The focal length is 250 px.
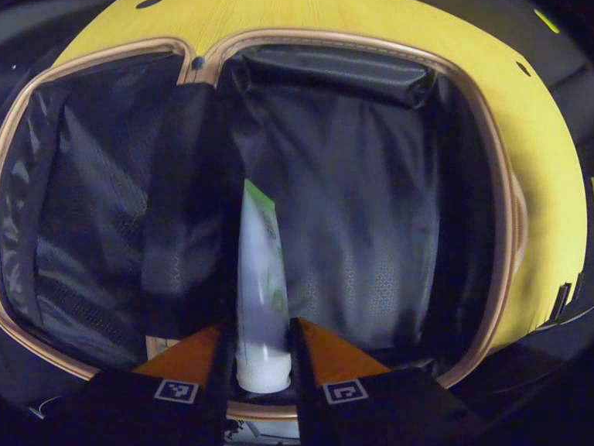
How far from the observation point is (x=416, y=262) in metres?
0.236

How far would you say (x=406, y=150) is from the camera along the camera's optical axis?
232 millimetres

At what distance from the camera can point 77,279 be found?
135 mm

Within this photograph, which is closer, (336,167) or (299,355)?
(299,355)

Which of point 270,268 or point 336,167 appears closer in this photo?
point 270,268

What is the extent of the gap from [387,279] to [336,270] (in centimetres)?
5.7

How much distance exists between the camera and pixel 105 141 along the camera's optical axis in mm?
144

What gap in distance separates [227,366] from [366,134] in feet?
0.775

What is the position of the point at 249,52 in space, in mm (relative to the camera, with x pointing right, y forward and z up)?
(-34, 157, 161)

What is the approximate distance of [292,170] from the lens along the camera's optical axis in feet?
0.696

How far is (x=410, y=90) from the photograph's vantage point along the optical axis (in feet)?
0.658

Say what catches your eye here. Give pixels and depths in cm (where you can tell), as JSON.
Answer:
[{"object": "open suitcase", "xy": [1, 159]}, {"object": "white tube", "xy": [257, 290], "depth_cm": 12.7}]

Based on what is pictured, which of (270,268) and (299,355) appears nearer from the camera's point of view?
(299,355)

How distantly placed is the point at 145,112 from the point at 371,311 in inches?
11.22

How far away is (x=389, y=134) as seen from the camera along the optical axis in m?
0.226

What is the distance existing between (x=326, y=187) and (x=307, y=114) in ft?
0.265

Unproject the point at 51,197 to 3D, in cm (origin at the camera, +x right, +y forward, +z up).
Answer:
(-21.2, 13.4, 2.1)

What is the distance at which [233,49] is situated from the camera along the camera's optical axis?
0.149 meters
